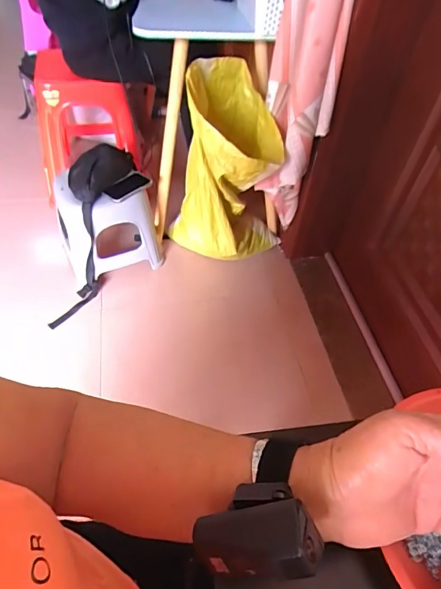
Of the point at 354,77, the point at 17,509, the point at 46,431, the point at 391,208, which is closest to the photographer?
the point at 17,509

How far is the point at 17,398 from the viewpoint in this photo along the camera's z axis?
0.295m

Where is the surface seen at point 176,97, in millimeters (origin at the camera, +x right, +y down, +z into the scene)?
(-135, -601, 1233)

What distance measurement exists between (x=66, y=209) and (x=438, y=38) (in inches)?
42.00

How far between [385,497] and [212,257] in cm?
129.5

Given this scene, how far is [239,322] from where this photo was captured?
4.868ft

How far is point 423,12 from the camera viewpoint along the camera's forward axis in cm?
88.1

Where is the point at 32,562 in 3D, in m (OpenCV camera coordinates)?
(-0.093, 0.133, 0.200)

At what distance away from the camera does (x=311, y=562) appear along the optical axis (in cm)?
20.1

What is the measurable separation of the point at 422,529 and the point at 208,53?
3.861 feet

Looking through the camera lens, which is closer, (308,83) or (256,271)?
(308,83)

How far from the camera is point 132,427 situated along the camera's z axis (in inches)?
12.19

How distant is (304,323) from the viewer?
1430 millimetres

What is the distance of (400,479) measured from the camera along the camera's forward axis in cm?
23.4

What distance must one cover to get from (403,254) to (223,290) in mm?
631

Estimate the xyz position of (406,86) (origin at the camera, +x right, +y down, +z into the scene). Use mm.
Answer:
(468, -522, 1014)

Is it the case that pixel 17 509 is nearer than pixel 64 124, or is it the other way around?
pixel 17 509

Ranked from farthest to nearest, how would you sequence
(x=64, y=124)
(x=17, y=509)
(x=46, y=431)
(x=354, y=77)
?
(x=64, y=124)
(x=354, y=77)
(x=46, y=431)
(x=17, y=509)

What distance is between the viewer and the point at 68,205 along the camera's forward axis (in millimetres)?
1226

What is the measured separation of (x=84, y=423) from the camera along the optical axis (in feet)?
1.039

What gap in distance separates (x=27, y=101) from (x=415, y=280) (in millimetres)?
1975

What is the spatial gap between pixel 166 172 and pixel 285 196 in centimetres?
41.3

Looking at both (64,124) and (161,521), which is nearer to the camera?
(161,521)
